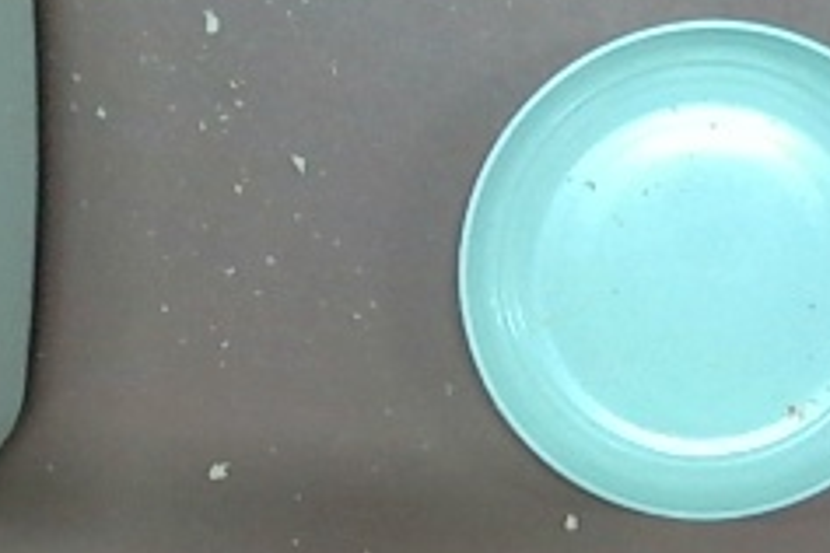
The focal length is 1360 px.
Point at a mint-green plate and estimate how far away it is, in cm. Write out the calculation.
Location: (705, 236)
Edges: (709, 22), (709, 516)
Size in pixels = 516 − 22 = 494 px
Physical size ≈ 19.9 cm
Distance = focal length × physical size / size in pixels = 1360 × 19.9 / 494 = 54.8 cm
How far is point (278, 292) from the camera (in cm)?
56.7
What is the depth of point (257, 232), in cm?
56.3
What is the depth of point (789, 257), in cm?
55.8
